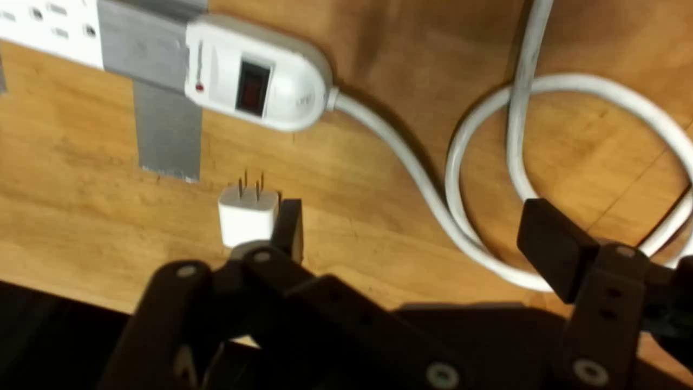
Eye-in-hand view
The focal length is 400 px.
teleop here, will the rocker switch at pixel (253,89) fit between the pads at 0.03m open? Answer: yes
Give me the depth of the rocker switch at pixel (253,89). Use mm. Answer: 226mm
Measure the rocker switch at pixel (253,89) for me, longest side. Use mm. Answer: 28mm
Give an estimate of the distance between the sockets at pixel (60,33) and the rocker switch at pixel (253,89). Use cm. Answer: 11.2cm
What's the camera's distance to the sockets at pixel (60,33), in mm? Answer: 224mm
